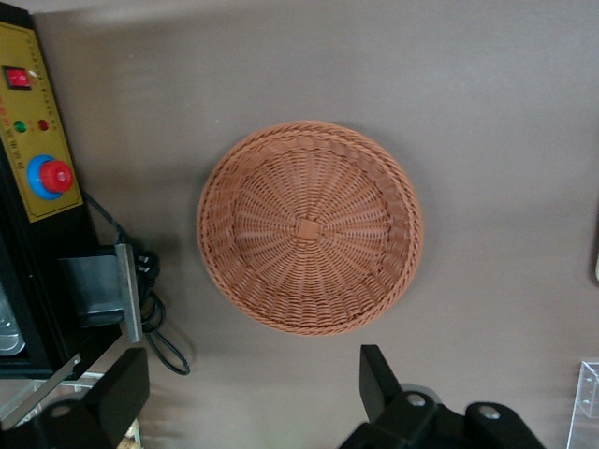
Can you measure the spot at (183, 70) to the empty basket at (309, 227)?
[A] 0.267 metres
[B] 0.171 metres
[A] 0.267 metres
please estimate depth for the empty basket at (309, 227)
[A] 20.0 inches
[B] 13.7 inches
[A] 20.0 inches
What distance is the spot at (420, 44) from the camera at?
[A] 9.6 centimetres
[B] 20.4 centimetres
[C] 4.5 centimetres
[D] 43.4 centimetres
[D] 43.4 centimetres
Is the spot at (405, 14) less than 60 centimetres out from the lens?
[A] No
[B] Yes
[B] Yes
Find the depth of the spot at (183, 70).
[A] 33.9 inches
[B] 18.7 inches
[B] 18.7 inches
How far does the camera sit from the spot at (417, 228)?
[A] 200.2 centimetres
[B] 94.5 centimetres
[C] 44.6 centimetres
[C] 44.6 centimetres
